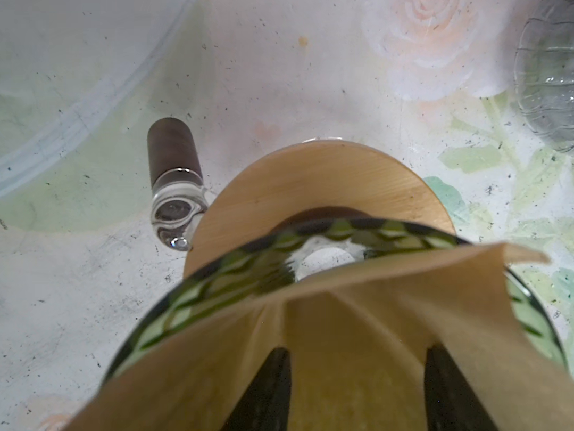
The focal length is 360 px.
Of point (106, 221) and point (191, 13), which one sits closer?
point (191, 13)

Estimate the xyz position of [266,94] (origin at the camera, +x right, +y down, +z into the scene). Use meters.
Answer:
(-0.012, -0.074, 0.232)

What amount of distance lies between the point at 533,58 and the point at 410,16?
0.081 m

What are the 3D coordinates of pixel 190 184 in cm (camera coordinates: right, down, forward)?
(-3.6, -1.2, 15.2)

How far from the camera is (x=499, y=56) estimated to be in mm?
210

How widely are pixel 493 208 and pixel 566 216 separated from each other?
0.061m

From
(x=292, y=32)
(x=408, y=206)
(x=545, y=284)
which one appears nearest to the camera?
(x=408, y=206)

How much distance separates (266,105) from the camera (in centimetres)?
23.4

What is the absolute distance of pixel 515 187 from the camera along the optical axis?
235 mm

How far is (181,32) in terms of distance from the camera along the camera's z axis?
8.88 inches

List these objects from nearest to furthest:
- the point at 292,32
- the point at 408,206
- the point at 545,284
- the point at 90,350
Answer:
the point at 408,206 → the point at 292,32 → the point at 545,284 → the point at 90,350

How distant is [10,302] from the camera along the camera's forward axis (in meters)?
0.285

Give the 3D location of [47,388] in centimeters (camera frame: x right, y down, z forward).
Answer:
(-15.8, 10.8, 30.3)

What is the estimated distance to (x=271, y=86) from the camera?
230 mm

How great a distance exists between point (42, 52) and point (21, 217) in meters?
0.098

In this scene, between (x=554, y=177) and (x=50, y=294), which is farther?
(x=50, y=294)

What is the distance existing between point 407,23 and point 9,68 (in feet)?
0.792

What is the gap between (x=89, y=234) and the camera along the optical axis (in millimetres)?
268

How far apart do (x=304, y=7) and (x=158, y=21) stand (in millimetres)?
88

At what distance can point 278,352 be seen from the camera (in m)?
0.097

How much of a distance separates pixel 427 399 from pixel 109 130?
0.232 m

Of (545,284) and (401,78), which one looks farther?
(545,284)

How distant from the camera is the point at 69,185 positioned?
0.259 meters
